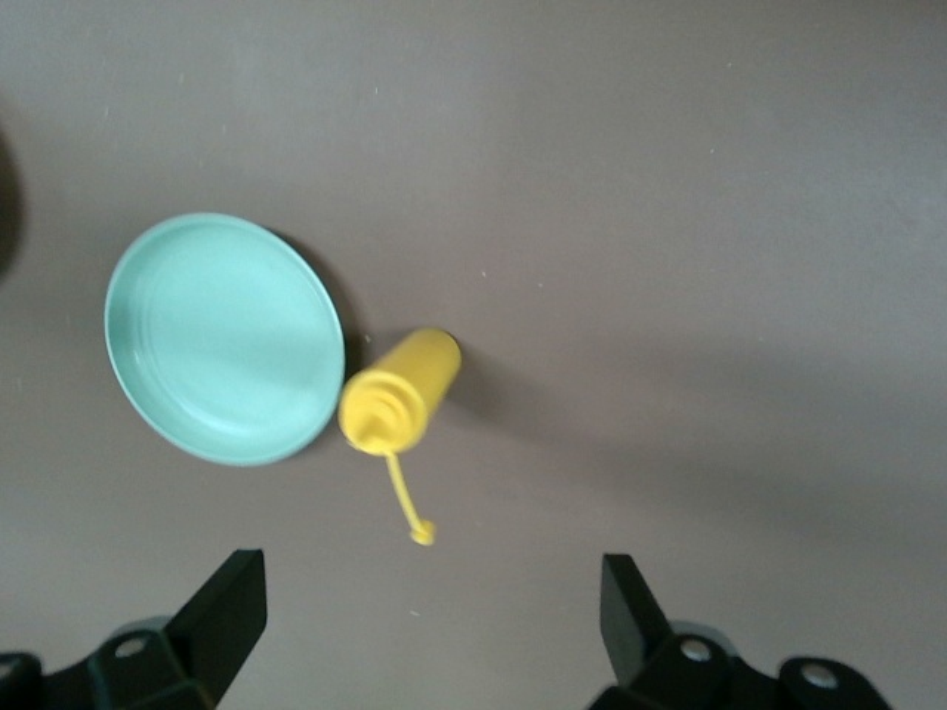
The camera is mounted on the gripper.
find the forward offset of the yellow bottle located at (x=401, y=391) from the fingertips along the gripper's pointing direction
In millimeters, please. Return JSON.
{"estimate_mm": 152}
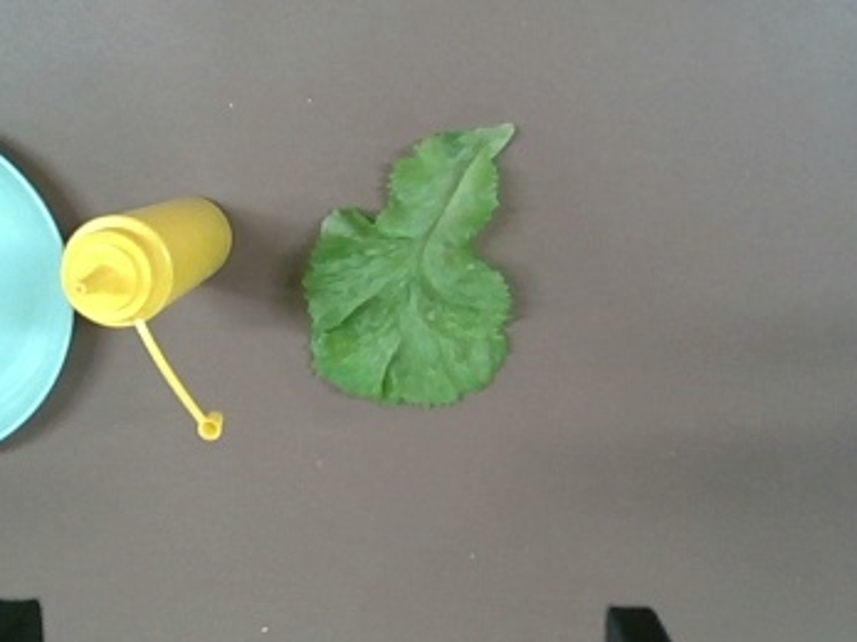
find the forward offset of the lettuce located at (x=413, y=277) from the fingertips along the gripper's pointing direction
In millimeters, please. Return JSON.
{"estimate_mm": 370}
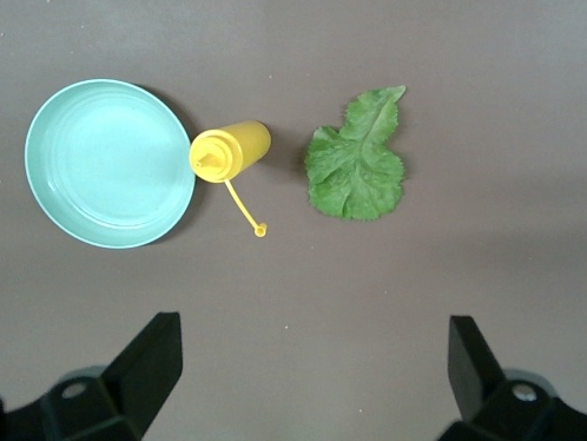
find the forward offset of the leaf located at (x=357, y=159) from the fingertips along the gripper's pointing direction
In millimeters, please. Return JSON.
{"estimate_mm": 370}
